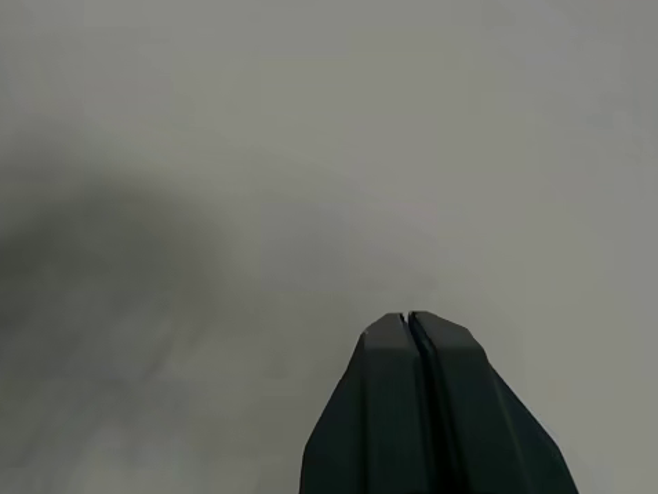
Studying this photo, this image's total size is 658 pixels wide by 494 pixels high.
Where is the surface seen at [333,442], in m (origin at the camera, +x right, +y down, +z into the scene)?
(0.001, 0.024, 0.065)

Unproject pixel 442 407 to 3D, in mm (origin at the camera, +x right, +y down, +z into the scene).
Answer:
(14, 20, 67)

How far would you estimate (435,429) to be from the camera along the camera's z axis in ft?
0.219

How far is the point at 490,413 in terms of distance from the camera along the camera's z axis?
0.065 metres

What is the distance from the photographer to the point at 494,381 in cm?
7.0

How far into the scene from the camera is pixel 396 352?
0.076 meters

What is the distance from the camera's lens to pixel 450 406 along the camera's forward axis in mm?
66

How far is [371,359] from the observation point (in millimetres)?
74

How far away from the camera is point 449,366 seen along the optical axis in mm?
72

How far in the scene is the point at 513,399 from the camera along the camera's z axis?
0.071 meters

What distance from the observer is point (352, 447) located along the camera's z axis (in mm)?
64

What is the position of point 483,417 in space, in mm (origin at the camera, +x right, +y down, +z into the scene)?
(19, 21, 65)
